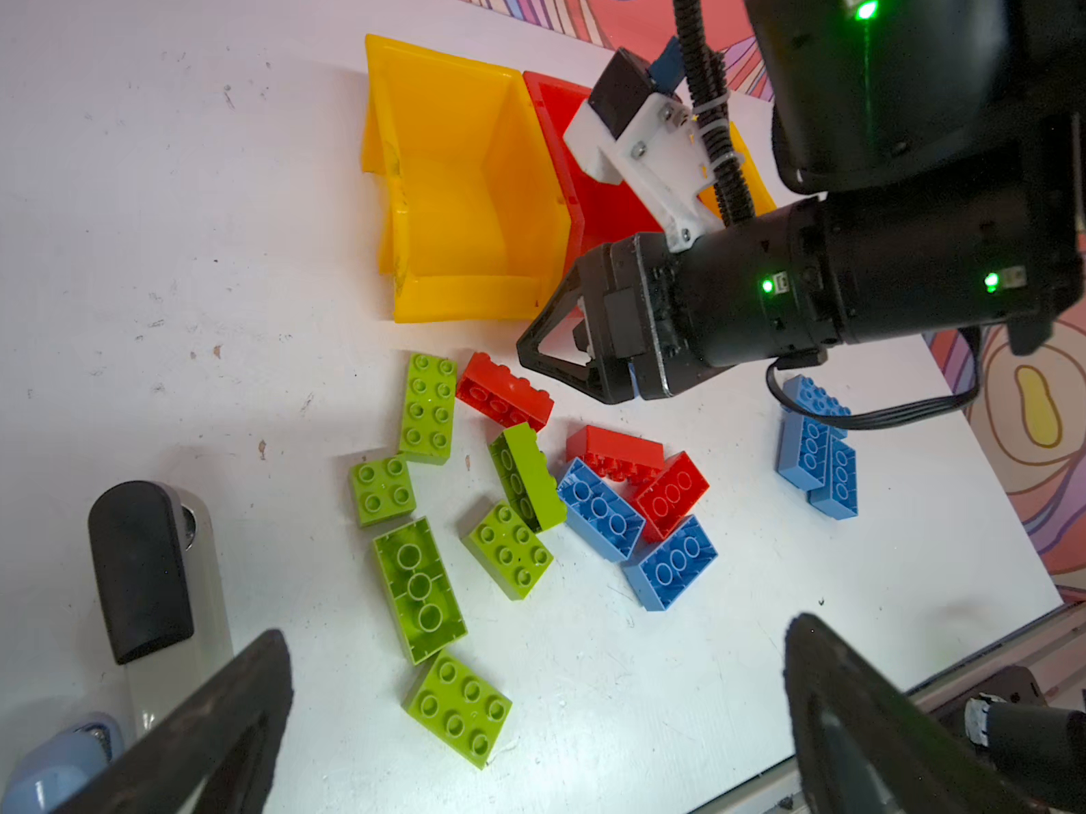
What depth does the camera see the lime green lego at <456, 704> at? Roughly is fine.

About 24 centimeters

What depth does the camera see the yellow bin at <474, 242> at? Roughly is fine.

About 38 centimeters

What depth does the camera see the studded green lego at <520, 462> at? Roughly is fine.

About 29 centimeters

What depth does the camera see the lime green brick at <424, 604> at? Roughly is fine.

About 25 centimeters

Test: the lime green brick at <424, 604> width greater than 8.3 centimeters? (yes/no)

No

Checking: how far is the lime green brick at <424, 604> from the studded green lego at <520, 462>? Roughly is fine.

About 9 centimeters

